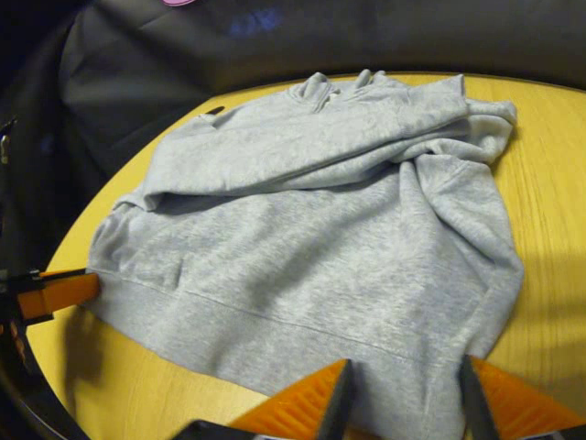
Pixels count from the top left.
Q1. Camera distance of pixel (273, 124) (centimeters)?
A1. 33.8 cm.

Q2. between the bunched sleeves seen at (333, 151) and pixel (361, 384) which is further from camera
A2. The bunched sleeves seen at (333, 151).

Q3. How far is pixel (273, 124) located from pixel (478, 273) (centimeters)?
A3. 28.9 cm.

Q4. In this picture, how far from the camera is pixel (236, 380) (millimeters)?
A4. 152 mm.

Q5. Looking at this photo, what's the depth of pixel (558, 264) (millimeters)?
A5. 125 mm.

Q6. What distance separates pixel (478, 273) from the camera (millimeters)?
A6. 141 mm.

